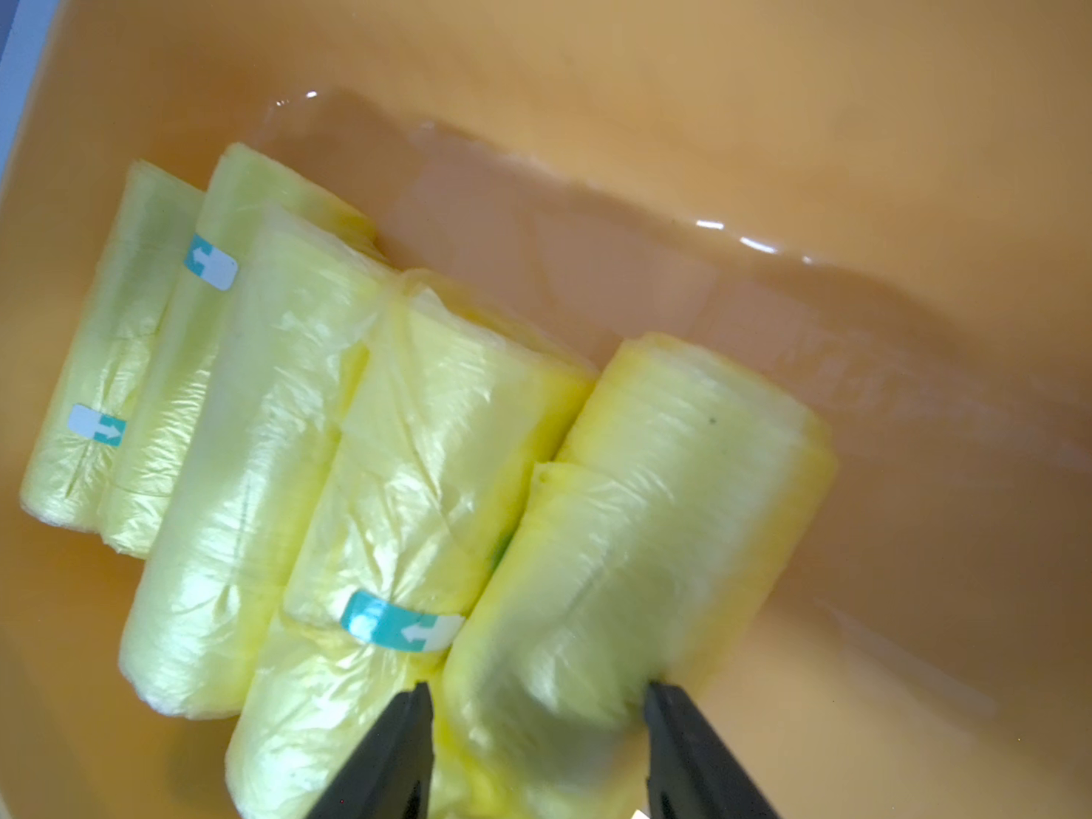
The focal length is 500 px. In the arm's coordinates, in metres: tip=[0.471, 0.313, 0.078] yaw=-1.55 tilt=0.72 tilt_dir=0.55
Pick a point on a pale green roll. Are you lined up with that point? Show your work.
Pale green roll: at (312, 293)
Spot straight below the gripper: (536, 716)
Error right in the picture ~ -0.053 m
Error up in the picture ~ 0.083 m
Picture right, in the arm's axes = (cos(yaw), sin(yaw)) = (cos(-1.55), sin(-1.55)) = (0.021, -1.000)
Picture up, in the arm's axes = (-sin(yaw), cos(yaw)) = (1.000, 0.021)
Move = error right * picture right + error up * picture up = -0.053 * (0.021, -1.000) + 0.083 * (1.000, 0.021) = (0.082, 0.055) m
Target = tip + move = (0.471, 0.313) + (0.082, 0.055) = (0.553, 0.368) m
Length of the move = sqrt(0.082**2 + 0.055**2) = 0.099 m
Lined up (within 0.02 m)? 0.099 >= 0.02, so no
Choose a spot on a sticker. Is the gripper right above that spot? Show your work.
Sticker: at (386, 625)
Spot straight below the gripper: (536, 716)
Error right in the picture ~ -0.035 m
Error up in the picture ~ 0.013 m
Picture right, in the arm's axes = (cos(yaw), sin(yaw)) = (cos(-1.55), sin(-1.55)) = (0.021, -1.000)
Picture up, in the arm's axes = (-sin(yaw), cos(yaw)) = (1.000, 0.021)
Move = error right * picture right + error up * picture up = -0.035 * (0.021, -1.000) + 0.013 * (1.000, 0.021) = (0.012, 0.035) m
Target = tip + move = (0.471, 0.313) + (0.012, 0.035) = (0.483, 0.348) m
Length of the move = sqrt(0.012**2 + 0.035**2) = 0.037 m
Lined up (within 0.02 m)? 0.037 >= 0.02, so no
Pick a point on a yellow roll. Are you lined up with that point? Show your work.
Yellow roll: at (100, 377)
Spot straight below the gripper: (536, 716)
Error right in the picture ~ -0.166 m
Error up in the picture ~ 0.077 m
Picture right, in the arm's axes = (cos(yaw), sin(yaw)) = (cos(-1.55), sin(-1.55)) = (0.021, -1.000)
Picture up, in the arm's axes = (-sin(yaw), cos(yaw)) = (1.000, 0.021)
Move = error right * picture right + error up * picture up = -0.166 * (0.021, -1.000) + 0.077 * (1.000, 0.021) = (0.074, 0.168) m
Target = tip + move = (0.471, 0.313) + (0.074, 0.168) = (0.545, 0.481) m
Length of the move = sqrt(0.074**2 + 0.168**2) = 0.184 m
Lined up (within 0.02 m)? 0.184 >= 0.02, so no
